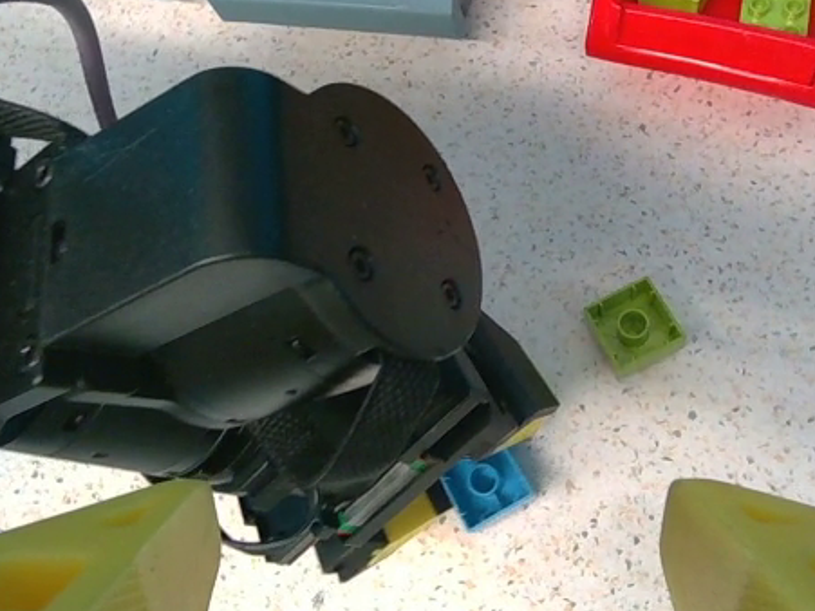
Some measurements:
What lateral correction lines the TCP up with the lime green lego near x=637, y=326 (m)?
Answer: Roughly 0.089 m right for the lime green lego near x=637, y=326.
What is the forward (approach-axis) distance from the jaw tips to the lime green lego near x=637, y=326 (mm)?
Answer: Estimated 194 mm.
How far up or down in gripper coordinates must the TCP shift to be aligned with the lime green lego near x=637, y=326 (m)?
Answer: The up/down offset of the lime green lego near x=637, y=326 from the tool axis, in gripper coordinates, is 0.093 m down.
